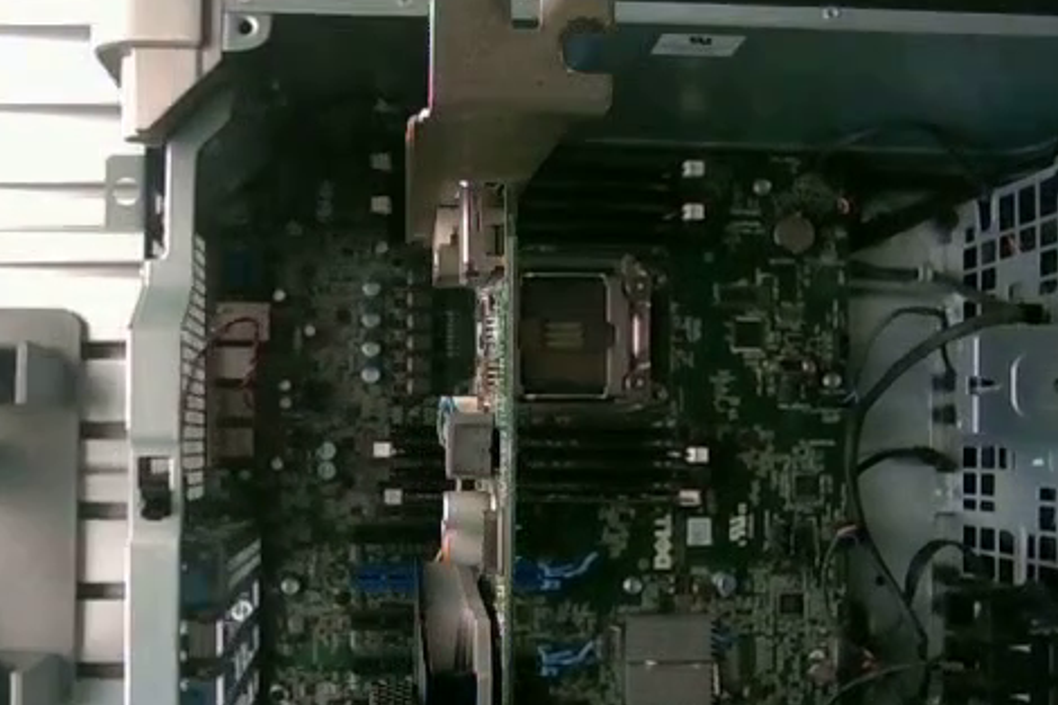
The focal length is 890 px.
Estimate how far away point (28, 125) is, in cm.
44.1
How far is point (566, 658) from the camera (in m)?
0.416
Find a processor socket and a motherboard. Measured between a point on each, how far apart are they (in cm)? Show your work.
Processor socket: at (586, 329), depth ≈ 42.6 cm
Motherboard: at (680, 293), depth ≈ 43.1 cm
Difference in the image plane ≈ 5.0 cm
Depth difference = 43.1 - 42.6 = 0.5 cm
Distance = √(difference in the image plane² + depth difference²) = √(5.0² + 0.5²) = 5.0 cm
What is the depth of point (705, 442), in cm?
43.0
